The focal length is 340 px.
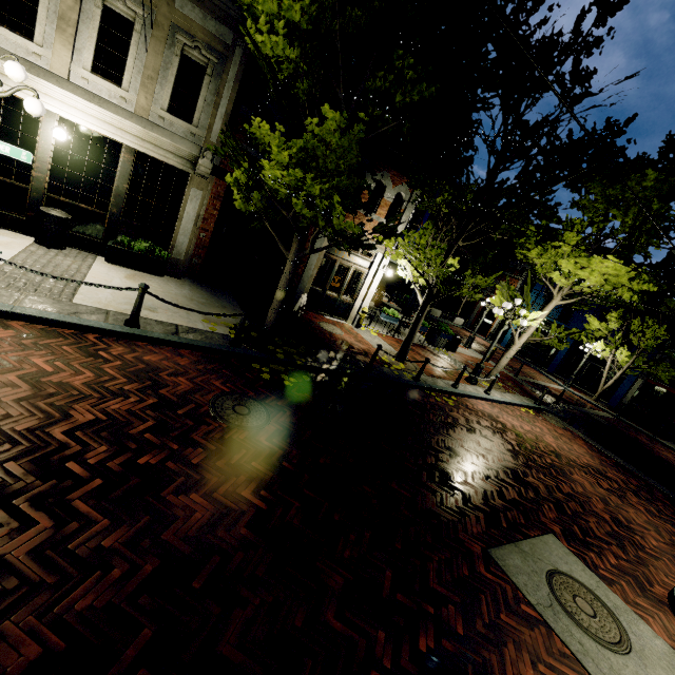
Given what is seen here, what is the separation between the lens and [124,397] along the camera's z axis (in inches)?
188

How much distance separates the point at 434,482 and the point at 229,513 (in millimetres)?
3764

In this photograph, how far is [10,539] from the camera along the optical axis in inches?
107

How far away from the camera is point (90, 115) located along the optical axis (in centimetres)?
787

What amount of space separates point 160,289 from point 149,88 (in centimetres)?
482

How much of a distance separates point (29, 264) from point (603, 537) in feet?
42.6

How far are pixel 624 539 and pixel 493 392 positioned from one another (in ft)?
22.4

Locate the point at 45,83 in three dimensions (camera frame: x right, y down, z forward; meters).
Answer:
(-6.27, -5.45, 7.26)

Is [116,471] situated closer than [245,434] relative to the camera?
Yes

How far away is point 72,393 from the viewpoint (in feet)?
14.5

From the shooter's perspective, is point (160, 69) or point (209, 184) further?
point (209, 184)

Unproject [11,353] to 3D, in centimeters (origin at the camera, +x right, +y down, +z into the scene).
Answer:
(-448, 22, 463)

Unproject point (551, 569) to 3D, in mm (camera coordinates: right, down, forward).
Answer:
(3251, 3523, 5137)

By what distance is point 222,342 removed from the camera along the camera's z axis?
743 cm

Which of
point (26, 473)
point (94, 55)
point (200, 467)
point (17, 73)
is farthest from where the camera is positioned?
point (94, 55)

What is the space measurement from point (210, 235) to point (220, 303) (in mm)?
2362

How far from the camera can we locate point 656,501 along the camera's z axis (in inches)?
396

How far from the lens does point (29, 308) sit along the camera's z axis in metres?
5.53

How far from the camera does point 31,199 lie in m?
8.18

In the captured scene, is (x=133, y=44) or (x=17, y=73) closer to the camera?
(x=17, y=73)

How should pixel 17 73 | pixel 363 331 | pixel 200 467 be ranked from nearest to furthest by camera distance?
pixel 200 467 → pixel 17 73 → pixel 363 331

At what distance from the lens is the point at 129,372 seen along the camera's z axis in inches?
210

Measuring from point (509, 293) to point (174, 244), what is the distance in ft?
44.9
